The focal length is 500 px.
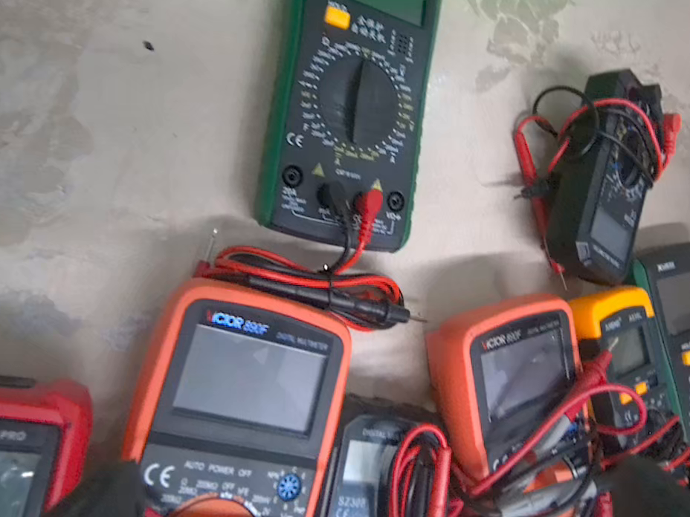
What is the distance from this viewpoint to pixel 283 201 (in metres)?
0.231

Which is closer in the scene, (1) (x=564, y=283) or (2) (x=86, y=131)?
(2) (x=86, y=131)

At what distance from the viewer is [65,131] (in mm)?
222

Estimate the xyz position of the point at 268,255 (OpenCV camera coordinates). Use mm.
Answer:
(-33, -3, 225)

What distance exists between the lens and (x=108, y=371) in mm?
226

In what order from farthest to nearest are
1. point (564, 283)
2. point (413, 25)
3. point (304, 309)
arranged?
point (564, 283) → point (413, 25) → point (304, 309)

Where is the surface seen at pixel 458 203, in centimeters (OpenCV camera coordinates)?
(6.8, -3.2, 29.1)

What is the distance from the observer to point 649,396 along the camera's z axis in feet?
0.944

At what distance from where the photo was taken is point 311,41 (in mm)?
239

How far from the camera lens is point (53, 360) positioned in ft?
0.719

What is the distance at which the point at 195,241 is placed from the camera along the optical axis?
23.9cm

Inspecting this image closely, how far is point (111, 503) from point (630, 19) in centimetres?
42.5

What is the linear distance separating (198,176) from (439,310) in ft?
0.475

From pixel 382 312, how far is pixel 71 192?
0.146 m

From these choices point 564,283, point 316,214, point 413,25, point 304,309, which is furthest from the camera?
point 564,283

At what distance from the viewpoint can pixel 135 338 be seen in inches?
9.03

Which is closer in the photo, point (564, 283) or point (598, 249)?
point (598, 249)

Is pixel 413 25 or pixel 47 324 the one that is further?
pixel 413 25

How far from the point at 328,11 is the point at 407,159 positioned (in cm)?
8.0

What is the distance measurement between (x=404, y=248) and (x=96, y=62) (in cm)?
17.1

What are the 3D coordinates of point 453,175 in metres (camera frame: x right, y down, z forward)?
(0.065, -0.047, 0.290)

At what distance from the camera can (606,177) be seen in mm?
274

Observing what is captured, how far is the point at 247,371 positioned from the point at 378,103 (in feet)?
0.442
